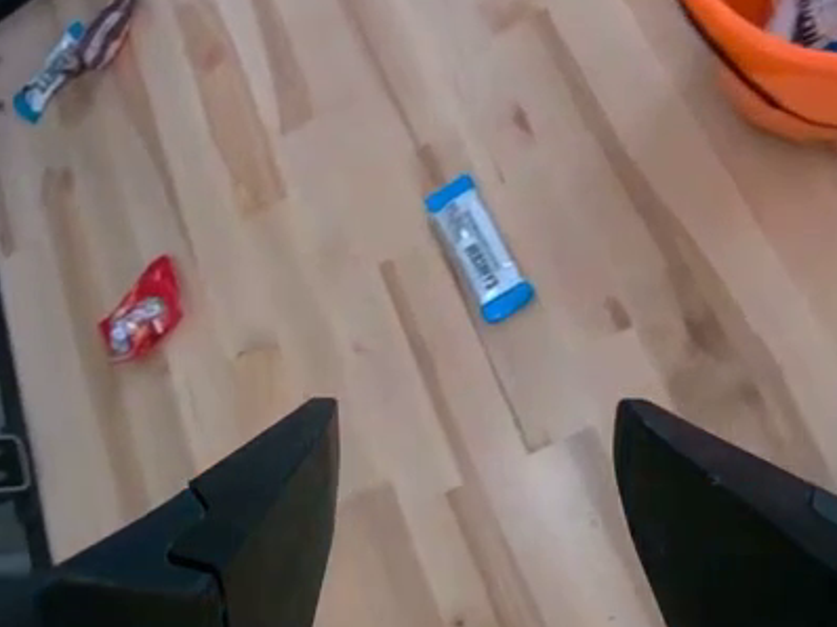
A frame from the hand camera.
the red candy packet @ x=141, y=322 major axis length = 7 centimetres.
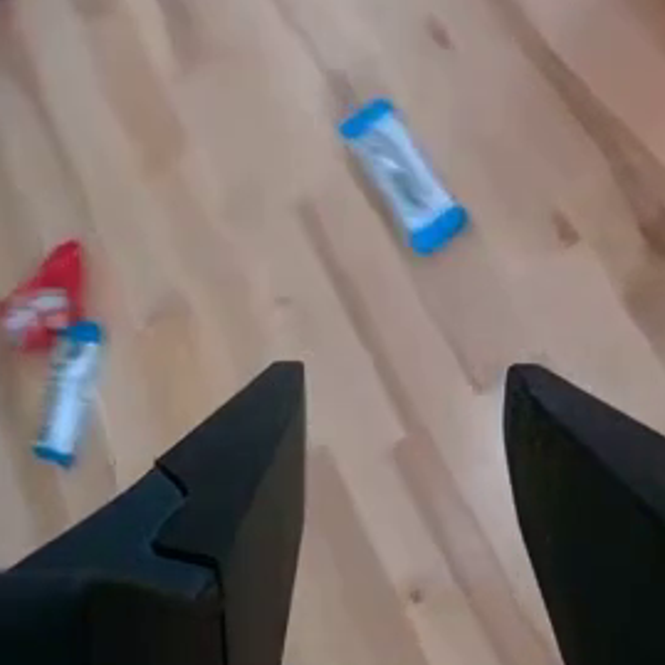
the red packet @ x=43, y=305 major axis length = 7 centimetres.
